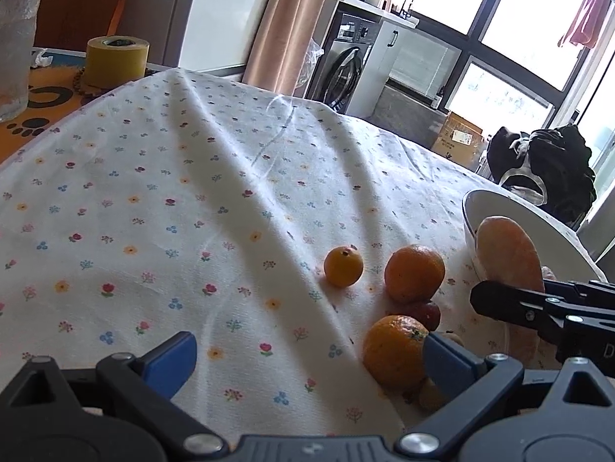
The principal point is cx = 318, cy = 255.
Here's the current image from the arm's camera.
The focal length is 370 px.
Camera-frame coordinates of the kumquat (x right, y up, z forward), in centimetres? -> (2.0, -1.1, 22.7)
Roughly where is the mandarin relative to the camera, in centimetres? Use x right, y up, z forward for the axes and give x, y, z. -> (4.1, -5.4, 17.7)
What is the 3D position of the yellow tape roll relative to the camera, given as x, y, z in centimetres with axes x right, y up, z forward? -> (-22.1, 21.2, 34.0)
